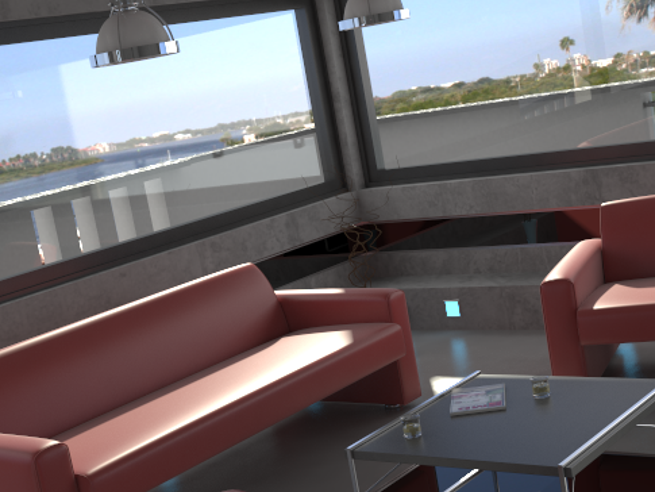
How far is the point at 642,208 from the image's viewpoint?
665cm

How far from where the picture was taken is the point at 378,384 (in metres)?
6.59

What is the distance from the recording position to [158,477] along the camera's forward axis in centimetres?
497

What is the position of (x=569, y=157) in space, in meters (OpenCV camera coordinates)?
(1.60, -0.58, 7.98)

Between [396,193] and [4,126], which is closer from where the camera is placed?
[4,126]

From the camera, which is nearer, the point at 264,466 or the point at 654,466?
the point at 654,466

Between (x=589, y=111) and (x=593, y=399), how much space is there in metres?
3.46

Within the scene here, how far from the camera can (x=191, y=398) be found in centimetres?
556

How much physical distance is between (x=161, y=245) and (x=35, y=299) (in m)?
1.10

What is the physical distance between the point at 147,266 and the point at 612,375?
2.80 metres

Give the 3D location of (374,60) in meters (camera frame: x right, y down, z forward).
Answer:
(0.34, -1.36, 8.80)

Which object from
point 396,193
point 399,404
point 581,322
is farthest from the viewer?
point 396,193

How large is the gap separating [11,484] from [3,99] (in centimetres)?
272

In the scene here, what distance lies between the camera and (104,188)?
284 inches

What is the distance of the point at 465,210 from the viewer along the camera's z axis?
8395mm

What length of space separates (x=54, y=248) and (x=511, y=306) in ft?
9.78

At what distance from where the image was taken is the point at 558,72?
795 cm

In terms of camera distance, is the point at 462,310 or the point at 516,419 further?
the point at 462,310

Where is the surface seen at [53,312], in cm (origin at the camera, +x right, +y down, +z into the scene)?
(-154, 38, 669)

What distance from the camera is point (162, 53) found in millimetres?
5026

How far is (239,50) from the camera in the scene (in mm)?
8223

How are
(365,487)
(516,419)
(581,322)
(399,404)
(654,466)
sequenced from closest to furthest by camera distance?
(516,419) < (654,466) < (365,487) < (581,322) < (399,404)

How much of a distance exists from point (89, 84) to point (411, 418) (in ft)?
11.1
